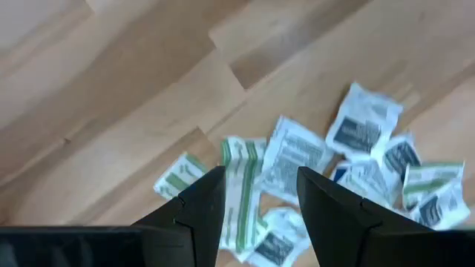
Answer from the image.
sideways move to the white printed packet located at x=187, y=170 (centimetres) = left by 5
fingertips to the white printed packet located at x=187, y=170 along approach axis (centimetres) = 5
